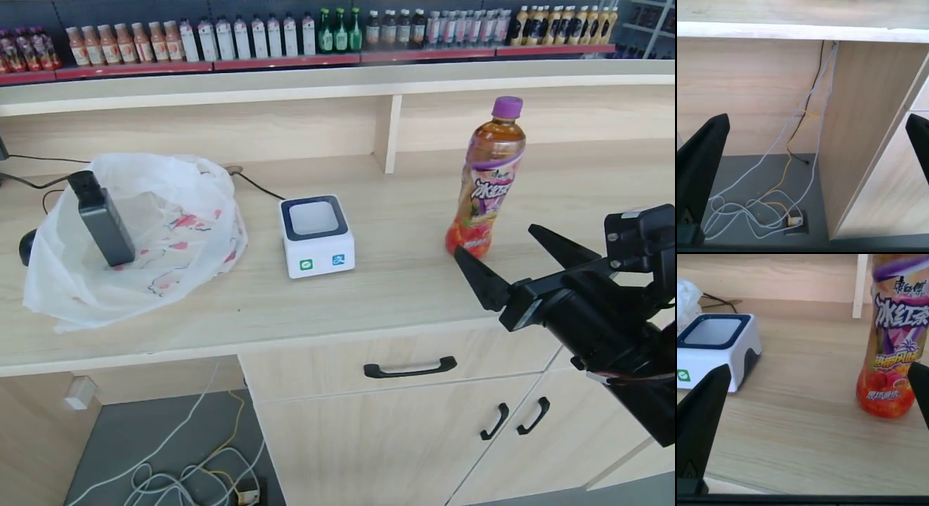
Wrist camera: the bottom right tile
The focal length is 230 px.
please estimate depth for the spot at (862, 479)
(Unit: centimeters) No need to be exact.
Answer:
21
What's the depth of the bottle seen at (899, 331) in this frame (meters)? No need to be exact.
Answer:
0.20
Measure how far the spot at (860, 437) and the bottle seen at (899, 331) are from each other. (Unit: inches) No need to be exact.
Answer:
5
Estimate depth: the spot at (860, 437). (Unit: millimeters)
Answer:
249
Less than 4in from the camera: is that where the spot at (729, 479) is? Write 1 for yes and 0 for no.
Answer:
0
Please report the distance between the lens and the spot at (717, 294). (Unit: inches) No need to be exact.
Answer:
27
